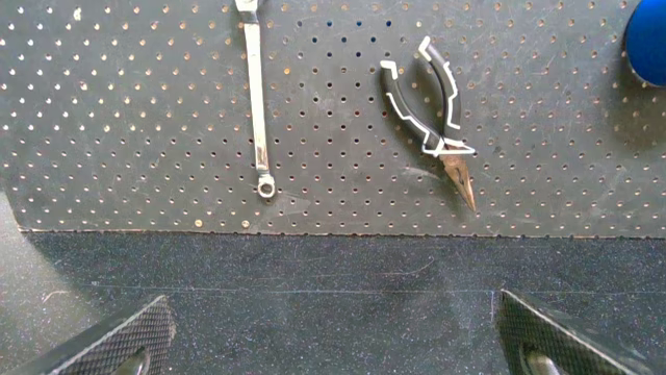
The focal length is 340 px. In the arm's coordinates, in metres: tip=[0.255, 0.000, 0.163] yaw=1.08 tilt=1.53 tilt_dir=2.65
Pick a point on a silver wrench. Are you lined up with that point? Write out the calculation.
Silver wrench: at (256, 99)
Spot straight below the gripper: below the image
Offset right in the image ≈ -0.080 m
Offset up in the image ≈ 0.243 m
Image right, in the arm's axes = (cos(yaw), sin(yaw)) = (cos(1.08), sin(1.08)) = (0.471, 0.882)
Image up, in the arm's axes = (-sin(yaw), cos(yaw)) = (-0.882, 0.471)
Move = offset right × image right + offset up × image up = -0.080 × (0.471, 0.882) + 0.243 × (-0.882, 0.471) = (-0.252, 0.044) m
Target = tip + move = (0.255, 0.000) + (-0.252, 0.044) = (0.003, 0.044) m
Length of the move = √((-0.252)² + 0.044²) = 0.256 m
Lined up (within 0.02 m)? 0.256 ≥ 0.02, so no
